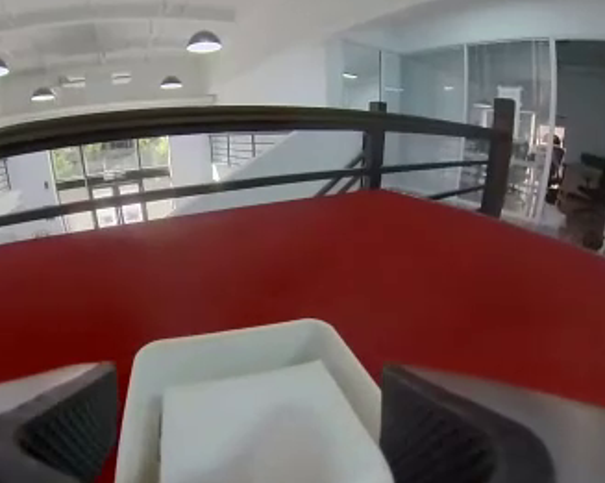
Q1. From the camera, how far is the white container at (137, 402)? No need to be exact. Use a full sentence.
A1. The distance between the lens and the white container at (137, 402) is 12 centimeters.

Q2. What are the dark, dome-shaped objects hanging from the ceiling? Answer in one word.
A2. Lamps

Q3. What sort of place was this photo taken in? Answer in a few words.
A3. Upper floor inside a building

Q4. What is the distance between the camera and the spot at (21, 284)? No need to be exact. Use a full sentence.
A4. From the viewpoint of this photo, the spot at (21, 284) is 30 centimeters away.

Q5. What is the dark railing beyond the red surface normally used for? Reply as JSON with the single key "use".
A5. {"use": "keeping people from falling over the edge"}

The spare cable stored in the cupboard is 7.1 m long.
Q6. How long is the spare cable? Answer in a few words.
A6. 7.1 m long

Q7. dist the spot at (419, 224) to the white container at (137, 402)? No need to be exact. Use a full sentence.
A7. The 3D distance between the spot at (419, 224) and the white container at (137, 402) comes to 64 centimeters.

